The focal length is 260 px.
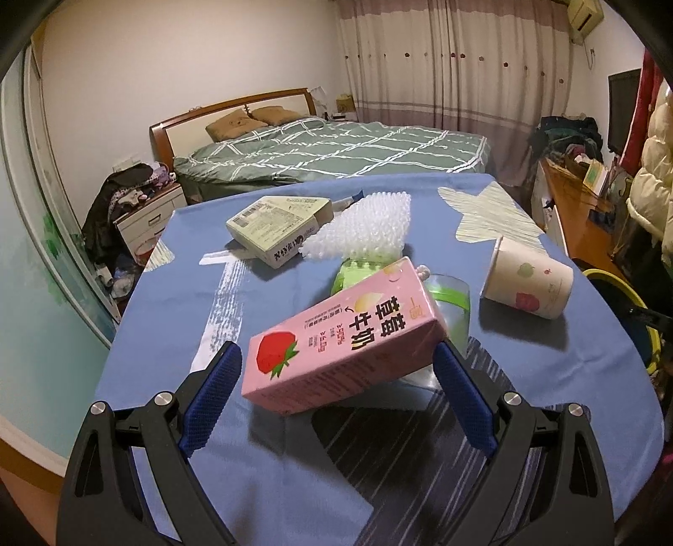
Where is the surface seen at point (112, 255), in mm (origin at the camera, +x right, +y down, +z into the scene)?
(-1599, -155, 1357)

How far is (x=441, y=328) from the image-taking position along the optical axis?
0.109m

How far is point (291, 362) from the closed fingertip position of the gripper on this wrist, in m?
0.027

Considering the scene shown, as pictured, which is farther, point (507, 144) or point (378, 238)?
point (507, 144)

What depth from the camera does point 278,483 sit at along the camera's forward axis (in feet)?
0.399

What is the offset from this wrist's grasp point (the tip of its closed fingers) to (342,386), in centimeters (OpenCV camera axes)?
(0.5, 2.5, 0.3)

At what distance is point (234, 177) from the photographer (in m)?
1.247

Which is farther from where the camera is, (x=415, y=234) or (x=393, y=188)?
(x=393, y=188)

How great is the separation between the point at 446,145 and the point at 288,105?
1.916 m

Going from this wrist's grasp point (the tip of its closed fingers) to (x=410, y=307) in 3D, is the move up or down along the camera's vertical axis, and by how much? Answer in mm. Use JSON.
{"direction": "up", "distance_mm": 21}

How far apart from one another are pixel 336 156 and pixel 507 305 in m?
1.251

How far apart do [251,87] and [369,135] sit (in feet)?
4.758

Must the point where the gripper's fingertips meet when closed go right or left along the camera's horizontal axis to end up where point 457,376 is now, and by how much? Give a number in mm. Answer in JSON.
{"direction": "right", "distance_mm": 47}

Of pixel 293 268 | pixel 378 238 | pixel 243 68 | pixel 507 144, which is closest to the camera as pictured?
pixel 378 238

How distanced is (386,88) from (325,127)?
4.083 feet

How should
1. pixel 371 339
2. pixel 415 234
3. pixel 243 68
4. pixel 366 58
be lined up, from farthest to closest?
pixel 366 58 → pixel 243 68 → pixel 415 234 → pixel 371 339

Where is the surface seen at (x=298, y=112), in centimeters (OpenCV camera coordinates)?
(-40.3, -189.3, 253.3)

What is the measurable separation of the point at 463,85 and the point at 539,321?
10.040 feet

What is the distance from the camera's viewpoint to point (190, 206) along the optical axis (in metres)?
0.414

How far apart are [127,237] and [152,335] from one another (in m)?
1.717

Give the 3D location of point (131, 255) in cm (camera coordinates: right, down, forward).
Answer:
(-144.4, -15.0, 143.0)

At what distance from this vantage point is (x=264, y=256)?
28.2 centimetres

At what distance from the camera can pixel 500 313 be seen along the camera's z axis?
206 millimetres

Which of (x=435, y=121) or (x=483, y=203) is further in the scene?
(x=435, y=121)

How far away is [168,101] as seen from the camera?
1489 millimetres

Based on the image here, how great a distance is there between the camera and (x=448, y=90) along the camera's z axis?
2132 millimetres

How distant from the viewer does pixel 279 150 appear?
1.555m
